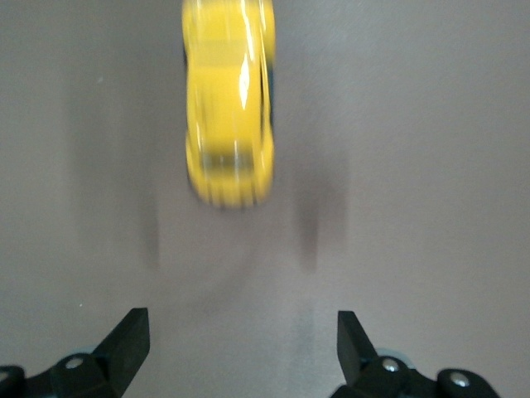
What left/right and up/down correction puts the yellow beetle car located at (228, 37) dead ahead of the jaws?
Left 0.006 meters; up 0.132 meters.

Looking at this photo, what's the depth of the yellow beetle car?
0.137 meters.

